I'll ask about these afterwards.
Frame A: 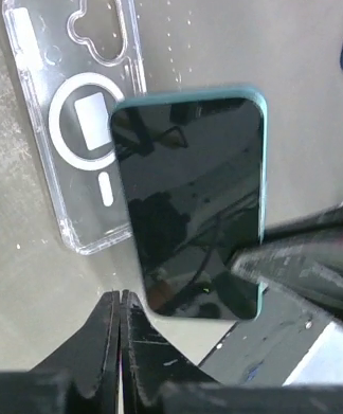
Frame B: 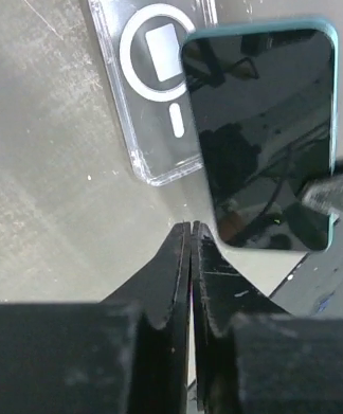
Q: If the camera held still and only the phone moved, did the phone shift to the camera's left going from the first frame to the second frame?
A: no
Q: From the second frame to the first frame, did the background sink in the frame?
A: yes
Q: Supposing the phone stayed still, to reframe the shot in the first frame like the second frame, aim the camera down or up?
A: down
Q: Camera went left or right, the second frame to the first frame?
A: right
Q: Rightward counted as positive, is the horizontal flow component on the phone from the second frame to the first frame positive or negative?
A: negative
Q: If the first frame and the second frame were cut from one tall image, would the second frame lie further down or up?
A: down
